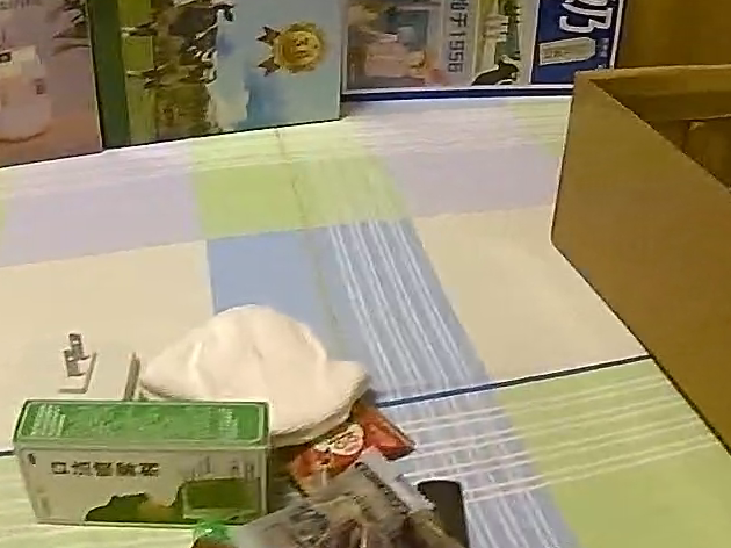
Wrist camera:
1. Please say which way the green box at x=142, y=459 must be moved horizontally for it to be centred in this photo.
right
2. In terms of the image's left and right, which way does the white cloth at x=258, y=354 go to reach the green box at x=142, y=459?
left
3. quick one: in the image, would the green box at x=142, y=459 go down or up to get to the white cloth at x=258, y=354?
up
